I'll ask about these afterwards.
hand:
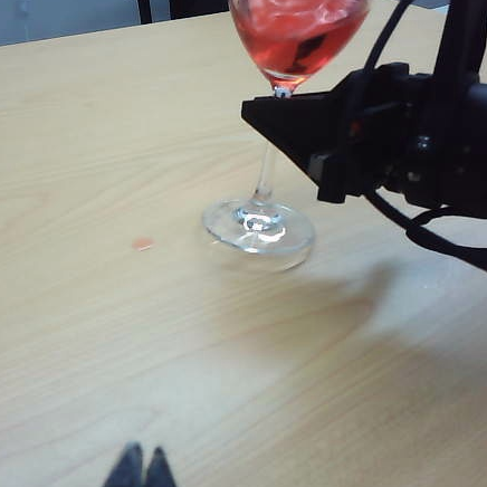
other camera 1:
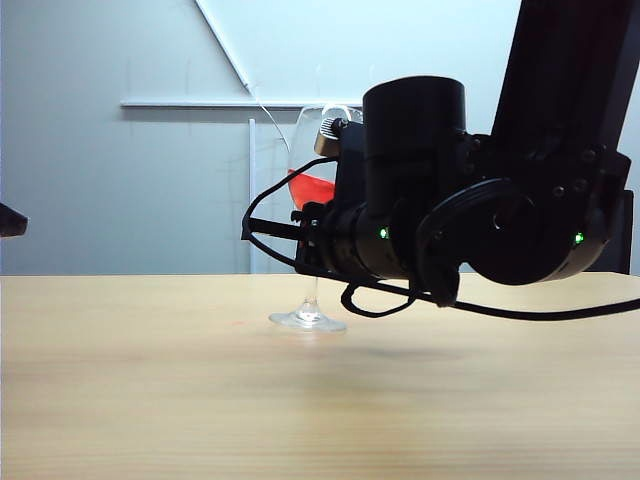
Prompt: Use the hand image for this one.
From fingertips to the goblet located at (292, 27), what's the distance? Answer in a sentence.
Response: The distance from the fingertips to the goblet located at (292, 27) is 219 millimeters.

